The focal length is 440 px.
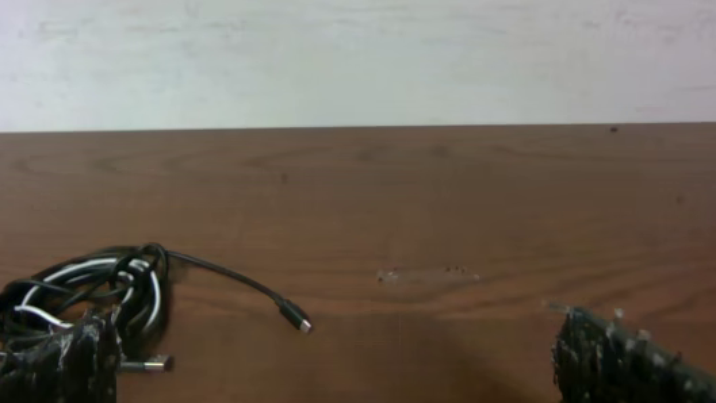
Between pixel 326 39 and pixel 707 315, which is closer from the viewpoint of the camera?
pixel 707 315

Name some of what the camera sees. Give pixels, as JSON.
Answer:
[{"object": "cables", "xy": [69, 299]}]

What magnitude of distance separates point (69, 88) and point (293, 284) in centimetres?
46.8

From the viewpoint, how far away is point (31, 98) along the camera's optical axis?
580mm

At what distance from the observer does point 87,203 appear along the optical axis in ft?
1.456

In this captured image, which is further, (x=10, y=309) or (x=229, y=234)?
(x=229, y=234)

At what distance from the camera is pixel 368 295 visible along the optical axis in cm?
33.5

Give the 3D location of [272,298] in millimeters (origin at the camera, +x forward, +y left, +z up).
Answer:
(329, 65, -73)

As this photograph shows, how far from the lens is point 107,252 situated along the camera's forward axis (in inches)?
13.68

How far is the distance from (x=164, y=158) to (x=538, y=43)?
0.476 m

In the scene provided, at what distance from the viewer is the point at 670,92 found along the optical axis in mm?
568

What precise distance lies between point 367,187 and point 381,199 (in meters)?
0.028

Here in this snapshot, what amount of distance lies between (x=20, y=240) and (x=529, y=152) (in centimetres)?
54.7

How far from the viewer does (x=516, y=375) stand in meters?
0.278

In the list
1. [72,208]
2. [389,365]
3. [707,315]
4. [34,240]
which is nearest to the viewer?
[389,365]

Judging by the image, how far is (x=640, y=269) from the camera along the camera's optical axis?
360 millimetres

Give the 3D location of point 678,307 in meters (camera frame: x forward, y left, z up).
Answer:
(0.325, -0.226, -0.075)

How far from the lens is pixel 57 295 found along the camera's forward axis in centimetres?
30.8
